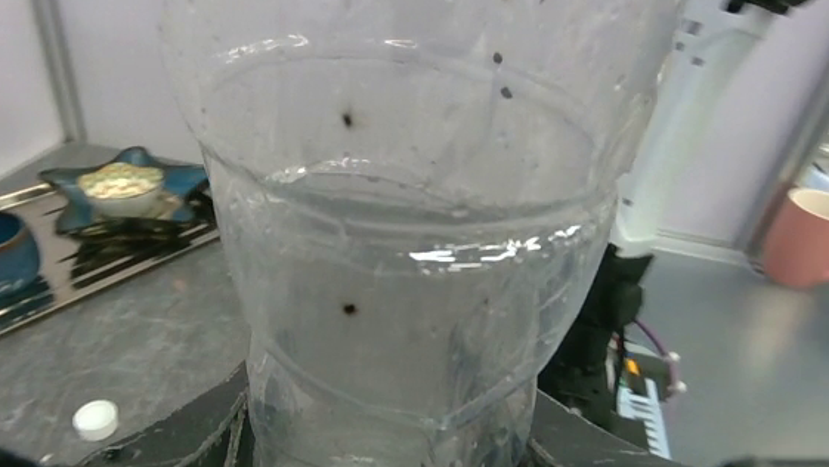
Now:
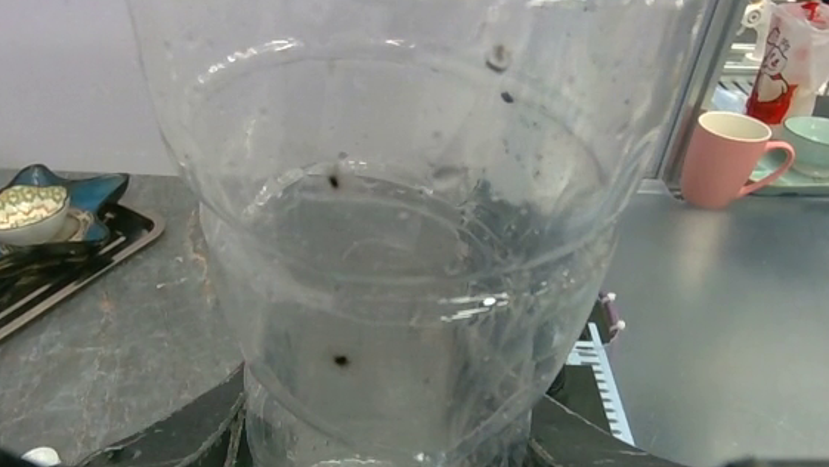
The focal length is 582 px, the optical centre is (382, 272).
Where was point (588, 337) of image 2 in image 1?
[644, 393]
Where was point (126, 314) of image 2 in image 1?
[196, 294]
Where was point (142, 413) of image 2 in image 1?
[197, 387]
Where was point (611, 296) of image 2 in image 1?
[673, 356]
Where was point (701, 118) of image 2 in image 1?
[792, 194]
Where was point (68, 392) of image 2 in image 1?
[133, 356]
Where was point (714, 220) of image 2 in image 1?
[795, 300]
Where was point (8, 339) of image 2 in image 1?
[88, 298]
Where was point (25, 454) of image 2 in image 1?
[87, 405]
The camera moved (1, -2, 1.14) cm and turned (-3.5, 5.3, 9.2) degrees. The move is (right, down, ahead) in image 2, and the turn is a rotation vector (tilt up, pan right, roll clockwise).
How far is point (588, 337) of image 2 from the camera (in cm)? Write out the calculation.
In image 1: (644, 393)
Lens distortion: small
Without the rotation = (644, 393) rotated by (3.5, -5.3, -9.2) degrees = (592, 316)
Parallax in y = 316 - 337 = -21 px
Pixels from centre = 316 - 272 = 44 px
Depth = (focal length * move down - pixels from centre * move ahead) / parallax = (582 * (-2) - 44 * 1.14) / (-21) = (-1164 - 50.16) / (-21) = -1214.16 / (-21) = 57.8 cm
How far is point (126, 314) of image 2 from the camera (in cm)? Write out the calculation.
In image 1: (196, 294)
Lens distortion: small
Without the rotation = (196, 294) rotated by (3.5, -5.3, -9.2) degrees = (139, 294)
Parallax in y = 294 - 314 = -20 px
Pixels from centre = 294 - 272 = 22 px
Depth = (focal length * move down - pixels from centre * move ahead) / parallax = (582 * (-2) - 22 * 1.14) / (-20) = (-1164 - 25.08) / (-20) = -1189.08 / (-20) = 59.5 cm
